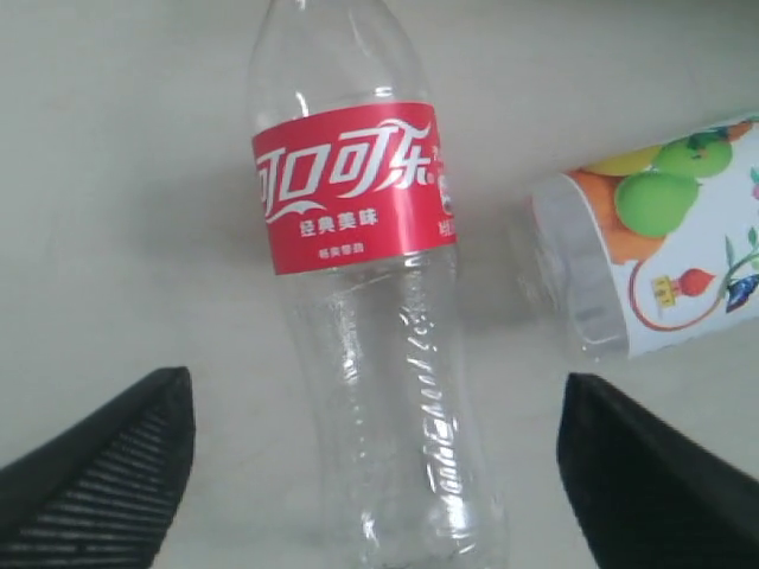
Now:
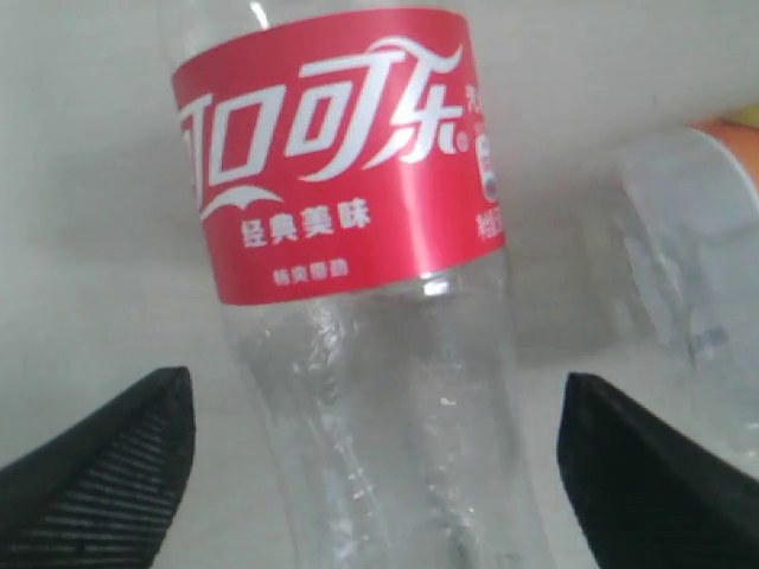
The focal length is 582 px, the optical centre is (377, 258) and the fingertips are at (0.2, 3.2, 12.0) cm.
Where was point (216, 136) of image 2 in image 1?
[286, 172]
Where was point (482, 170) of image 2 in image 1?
[442, 195]
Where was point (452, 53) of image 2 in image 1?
[424, 128]
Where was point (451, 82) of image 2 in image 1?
[424, 144]
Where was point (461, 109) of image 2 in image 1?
[430, 159]
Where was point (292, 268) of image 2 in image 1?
[330, 248]
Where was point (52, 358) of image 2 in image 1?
[133, 330]
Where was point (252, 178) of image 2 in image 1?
[307, 196]
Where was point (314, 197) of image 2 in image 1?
[345, 207]
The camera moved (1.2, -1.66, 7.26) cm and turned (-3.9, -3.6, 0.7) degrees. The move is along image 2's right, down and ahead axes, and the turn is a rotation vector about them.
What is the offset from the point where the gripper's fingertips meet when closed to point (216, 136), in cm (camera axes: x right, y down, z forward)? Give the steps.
Same point in image 1: (286, 172)
Lens distortion: small
With the camera's turn undone = (286, 172) rotated by (3.9, 3.6, -0.7) degrees = (321, 133)
Disparity in x = 321 − 216 = 105 px
Pixels from centre = 321 − 377 = -56 px
Depth = (focal length × move right − pixels from centre × move ahead) / disparity = (582 × 1.2 − (-56) × 7.26) / 105 = (698.4 − (-406.56)) / 105 = 1104.96 / 105 = 10.5 cm
Right of the camera = (x − centre x) × depth / focal length = (216 − 377) × 10.5 / 582 = -2.9 cm
Down from the camera = (y − centre y) × depth / focal length = (136 − 258) × 10.5 / 582 = -2.2 cm
From the fingertips = (right, down, depth) − fingertips = (-2.9, -2.2, 10.5) − (0.2, 3.2, 12.0) = (-3.1, -5.4, -1.5) cm
Between the fingers? no
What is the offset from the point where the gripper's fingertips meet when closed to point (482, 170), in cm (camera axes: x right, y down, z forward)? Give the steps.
Same point in image 1: (442, 195)
Lens distortion: small
With the camera's turn undone = (442, 195) rotated by (3.9, 3.6, -0.7) degrees = (479, 153)
Disparity in y = 153 − 170 = -17 px
Pixels from centre = 153 − 258 = -105 px
Depth = (focal length × move down − pixels from centre × move ahead) / disparity = (582 × (-1.66) − (-105) × 7.26) / (-17) = (-966.12 − (-762.3)) / (-17) = -203.82 / (-17) = 12.0 cm
Right of the camera = (x − centre x) × depth / focal length = (482 − 377) × 12.0 / 582 = 2.2 cm
Down from the camera = (y − centre y) × depth / focal length = (170 − 258) × 12.0 / 582 = -1.8 cm
From the fingertips = (right, down, depth) − fingertips = (2.2, -1.8, 12.0) − (0.2, 3.2, 12.0) = (2.0, -5.0, 0.0) cm
Between the fingers? no
